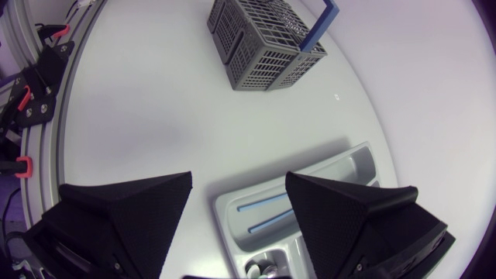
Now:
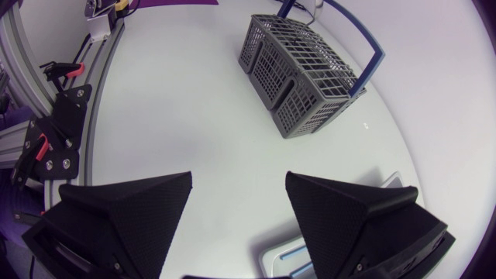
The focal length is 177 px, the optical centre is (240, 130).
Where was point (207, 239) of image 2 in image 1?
hidden
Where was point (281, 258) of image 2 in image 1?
[238, 209]
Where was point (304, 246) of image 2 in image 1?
[263, 201]
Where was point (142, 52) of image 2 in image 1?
[124, 15]
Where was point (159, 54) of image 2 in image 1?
[138, 17]
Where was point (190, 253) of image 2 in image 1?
hidden
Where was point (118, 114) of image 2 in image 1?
[95, 67]
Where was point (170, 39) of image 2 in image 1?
[150, 5]
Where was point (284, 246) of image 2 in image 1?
[239, 191]
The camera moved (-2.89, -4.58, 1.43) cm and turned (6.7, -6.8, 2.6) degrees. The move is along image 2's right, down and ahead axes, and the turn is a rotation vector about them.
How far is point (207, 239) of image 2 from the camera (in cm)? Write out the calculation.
Match in image 1: hidden, so can't triangulate
Estimated depth ≈ 19.5 cm
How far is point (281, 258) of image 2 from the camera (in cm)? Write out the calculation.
Match in image 1: (238, 209)
Lens distortion: too large to triangulate
Estimated depth ≈ 19.6 cm
